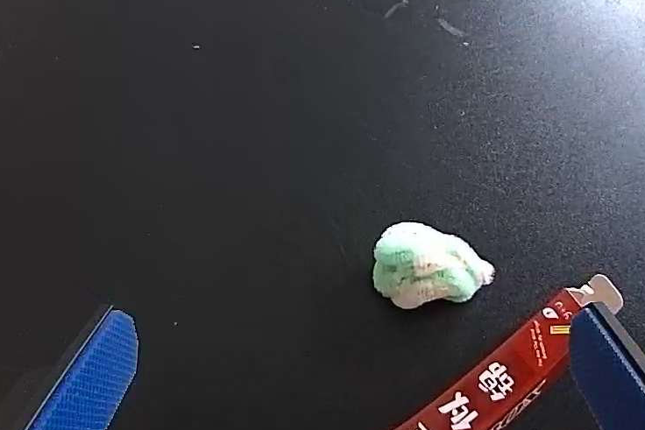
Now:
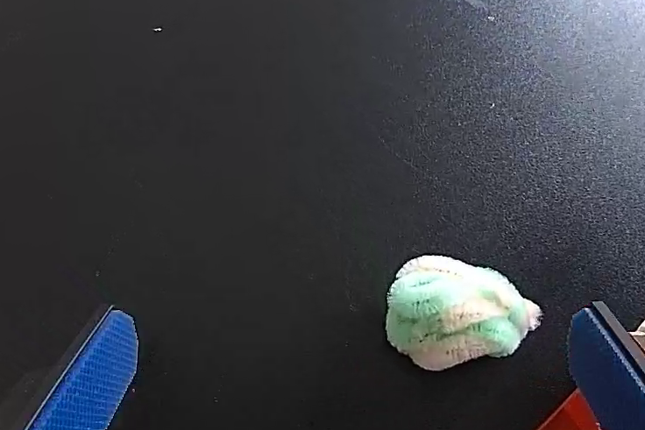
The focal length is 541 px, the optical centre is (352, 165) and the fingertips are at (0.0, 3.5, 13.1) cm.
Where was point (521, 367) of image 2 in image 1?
[477, 311]
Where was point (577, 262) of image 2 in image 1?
[528, 237]
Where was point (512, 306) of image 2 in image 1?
[470, 262]
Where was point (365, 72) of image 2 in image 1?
[361, 85]
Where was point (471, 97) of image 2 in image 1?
[445, 107]
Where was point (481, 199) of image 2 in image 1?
[450, 184]
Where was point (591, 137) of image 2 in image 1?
[545, 140]
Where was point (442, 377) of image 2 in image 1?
[413, 314]
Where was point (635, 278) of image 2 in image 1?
[577, 252]
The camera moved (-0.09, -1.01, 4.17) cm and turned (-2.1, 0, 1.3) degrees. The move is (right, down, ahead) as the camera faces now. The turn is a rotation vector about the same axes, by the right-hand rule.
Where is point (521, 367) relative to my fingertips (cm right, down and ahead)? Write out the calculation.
Match in image 1: (477, 311)
Lens distortion: too large to triangulate
Depth ≈ 12.4 cm
Right of the camera ≈ 4.2 cm
Down from the camera ≈ 5.1 cm
From the fingertips = (right, down, depth) - fingertips = (4.2, 5.1, 12.4) - (0.0, 3.5, 13.1) = (4.2, 1.6, -0.7) cm
Between the fingers? maybe
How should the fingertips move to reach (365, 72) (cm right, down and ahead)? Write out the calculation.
Match in image 1: (361, 85)
Lens distortion: small
With the camera's turn undone = (361, 85) rotated by (2.1, 0, -1.3) degrees = (359, 64)
Disparity in y = 64 - 72 = -8 px, too small to triangulate
Depth ≈ 15.8 cm
Right of the camera = (x - centre x) · depth / focal length = (365 - 352) · 15.8 / 541 = 0.4 cm
Down from the camera = (y - centre y) · depth / focal length = (72 - 165) · 15.8 / 541 = -2.7 cm
From the fingertips = (right, down, depth) - fingertips = (0.4, -2.7, 15.8) - (0.0, 3.5, 13.1) = (0.4, -6.2, 2.7) cm
Between the fingers? no
